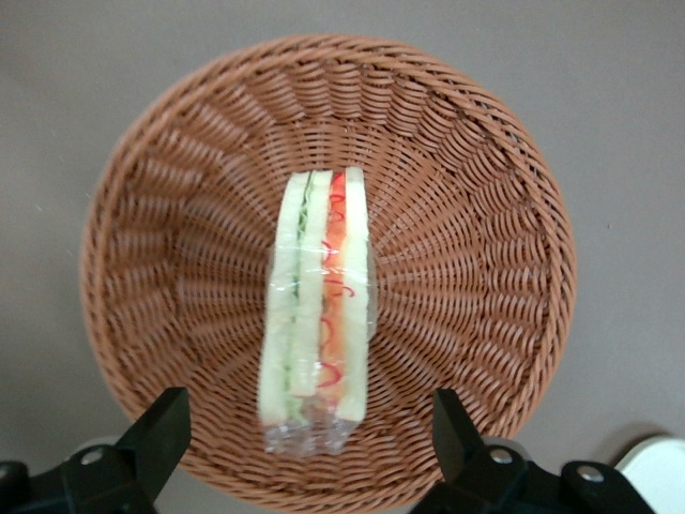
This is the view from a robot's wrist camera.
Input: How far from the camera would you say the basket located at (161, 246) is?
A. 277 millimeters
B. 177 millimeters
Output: A
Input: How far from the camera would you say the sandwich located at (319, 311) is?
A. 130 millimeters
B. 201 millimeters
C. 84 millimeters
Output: B
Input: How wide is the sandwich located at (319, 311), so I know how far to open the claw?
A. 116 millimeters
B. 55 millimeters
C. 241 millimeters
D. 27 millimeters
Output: B
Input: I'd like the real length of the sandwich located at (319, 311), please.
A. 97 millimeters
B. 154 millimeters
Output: B
